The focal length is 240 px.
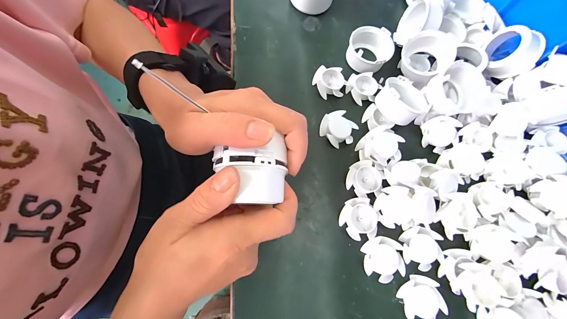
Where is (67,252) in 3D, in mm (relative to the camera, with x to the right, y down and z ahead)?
(-186, 80, 209)

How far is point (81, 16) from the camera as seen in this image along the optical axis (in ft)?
0.793

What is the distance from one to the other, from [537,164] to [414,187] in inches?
5.76

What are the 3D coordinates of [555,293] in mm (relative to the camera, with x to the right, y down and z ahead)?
(254, 126, 226)

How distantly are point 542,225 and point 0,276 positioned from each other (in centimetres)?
46.0

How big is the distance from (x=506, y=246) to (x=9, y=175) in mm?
414

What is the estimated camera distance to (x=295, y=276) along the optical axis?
9.10 inches

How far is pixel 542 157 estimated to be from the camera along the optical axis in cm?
26.3

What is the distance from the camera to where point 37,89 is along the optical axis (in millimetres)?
180

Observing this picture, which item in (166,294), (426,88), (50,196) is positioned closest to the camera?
(166,294)

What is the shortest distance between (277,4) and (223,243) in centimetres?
31.7

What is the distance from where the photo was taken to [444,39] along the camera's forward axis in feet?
0.926

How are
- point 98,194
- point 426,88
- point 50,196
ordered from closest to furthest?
point 50,196 < point 98,194 < point 426,88

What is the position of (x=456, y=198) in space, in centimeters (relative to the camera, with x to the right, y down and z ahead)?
(17.4, 3.9, 24.3)

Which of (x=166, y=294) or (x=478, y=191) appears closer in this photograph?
(x=166, y=294)

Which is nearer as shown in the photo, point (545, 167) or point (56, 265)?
point (56, 265)

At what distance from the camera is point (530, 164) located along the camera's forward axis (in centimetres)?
26.2

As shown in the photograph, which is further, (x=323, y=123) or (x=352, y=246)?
(x=323, y=123)

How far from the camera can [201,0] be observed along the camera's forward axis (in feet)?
1.883

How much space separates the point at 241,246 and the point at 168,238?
46 millimetres

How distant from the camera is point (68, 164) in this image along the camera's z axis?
199mm

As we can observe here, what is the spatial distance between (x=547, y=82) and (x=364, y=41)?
0.642 feet

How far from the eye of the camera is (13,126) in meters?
0.159
